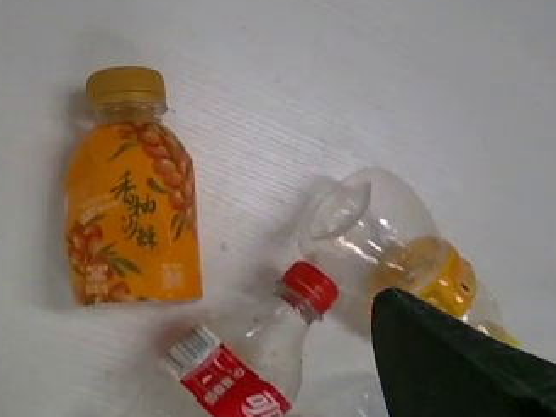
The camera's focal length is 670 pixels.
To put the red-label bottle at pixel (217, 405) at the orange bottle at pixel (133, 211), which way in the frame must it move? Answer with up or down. up
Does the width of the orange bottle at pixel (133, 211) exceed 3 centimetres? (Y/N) Y
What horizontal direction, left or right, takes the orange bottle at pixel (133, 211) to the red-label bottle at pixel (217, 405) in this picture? right
